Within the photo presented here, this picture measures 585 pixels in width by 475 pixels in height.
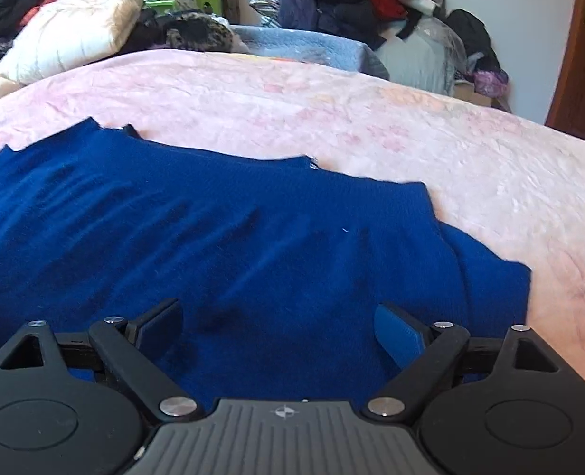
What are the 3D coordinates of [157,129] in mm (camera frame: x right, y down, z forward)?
(-142, -113, 341)

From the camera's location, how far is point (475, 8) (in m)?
1.49

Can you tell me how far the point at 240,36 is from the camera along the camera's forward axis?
80.6cm

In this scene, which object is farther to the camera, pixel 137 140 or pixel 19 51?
pixel 19 51

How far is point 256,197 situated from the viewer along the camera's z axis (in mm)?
247

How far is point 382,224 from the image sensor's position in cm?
23.1

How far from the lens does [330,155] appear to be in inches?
12.29

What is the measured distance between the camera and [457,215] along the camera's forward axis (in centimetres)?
25.4

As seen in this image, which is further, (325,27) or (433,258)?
(325,27)

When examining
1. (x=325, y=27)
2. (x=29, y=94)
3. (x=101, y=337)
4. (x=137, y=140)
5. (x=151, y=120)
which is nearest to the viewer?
(x=101, y=337)

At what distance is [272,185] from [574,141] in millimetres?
481

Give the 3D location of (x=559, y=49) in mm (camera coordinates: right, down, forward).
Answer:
(1543, -1044, 1367)

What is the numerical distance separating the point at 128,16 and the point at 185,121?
1.563ft

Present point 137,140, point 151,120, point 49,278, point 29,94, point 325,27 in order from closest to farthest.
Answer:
1. point 49,278
2. point 137,140
3. point 151,120
4. point 29,94
5. point 325,27

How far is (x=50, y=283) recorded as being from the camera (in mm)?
166

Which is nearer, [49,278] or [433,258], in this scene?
[49,278]

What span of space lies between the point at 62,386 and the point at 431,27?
1823 millimetres

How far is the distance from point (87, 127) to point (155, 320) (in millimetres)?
303

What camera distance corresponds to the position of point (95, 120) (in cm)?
32.5

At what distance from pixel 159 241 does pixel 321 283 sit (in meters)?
0.10

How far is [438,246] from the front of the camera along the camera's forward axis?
210 millimetres

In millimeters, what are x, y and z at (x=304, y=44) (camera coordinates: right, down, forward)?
(29, -449, 738)

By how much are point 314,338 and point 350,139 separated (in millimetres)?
234
